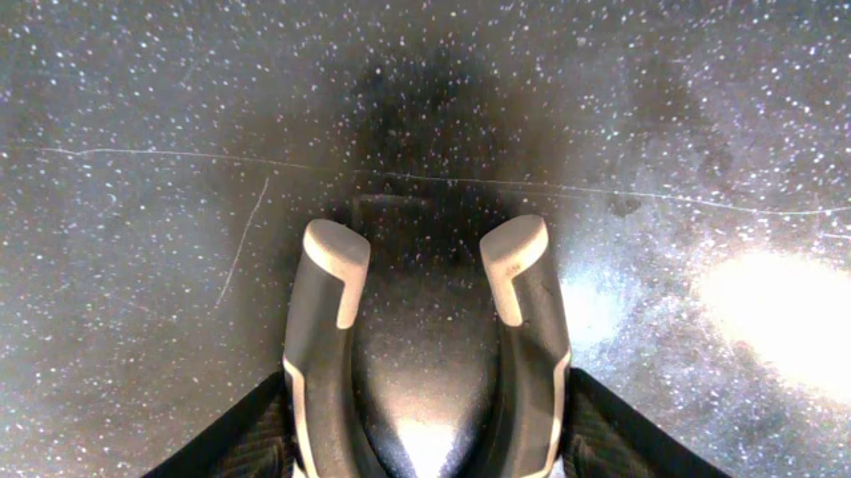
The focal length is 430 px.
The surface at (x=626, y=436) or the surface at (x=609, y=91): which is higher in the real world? the surface at (x=626, y=436)
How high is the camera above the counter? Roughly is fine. around 8 cm
